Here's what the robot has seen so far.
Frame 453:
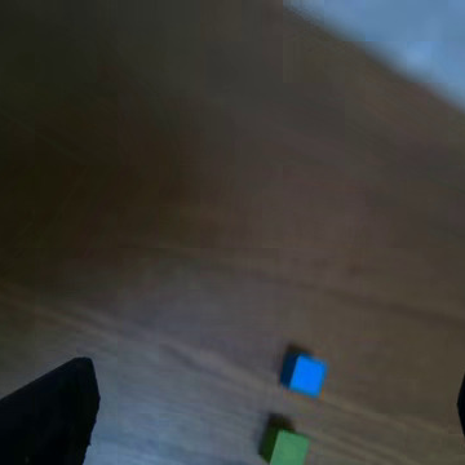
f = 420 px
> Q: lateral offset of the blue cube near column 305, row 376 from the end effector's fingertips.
1.4 cm right, approximately.
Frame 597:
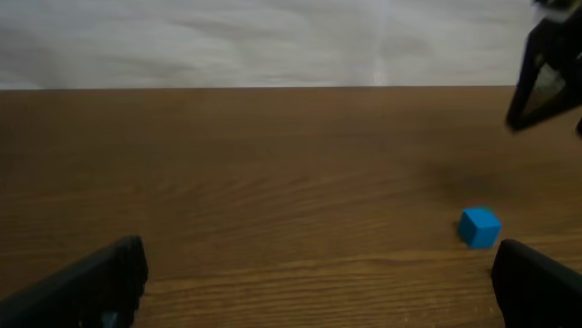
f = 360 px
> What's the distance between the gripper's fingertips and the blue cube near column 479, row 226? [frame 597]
I estimate 28.9 cm.
